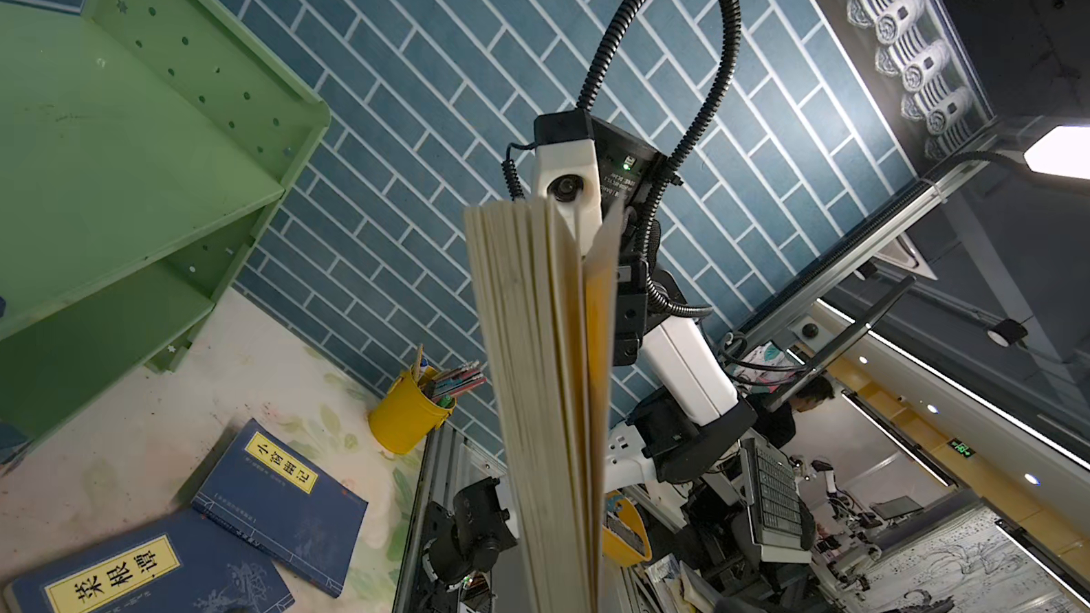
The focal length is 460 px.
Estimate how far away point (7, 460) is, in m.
0.266
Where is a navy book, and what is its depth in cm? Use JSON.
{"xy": [271, 495], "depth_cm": 53.0}
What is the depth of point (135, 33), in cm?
40.0
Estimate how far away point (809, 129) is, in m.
0.675
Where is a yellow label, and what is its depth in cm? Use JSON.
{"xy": [87, 589], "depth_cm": 36.4}
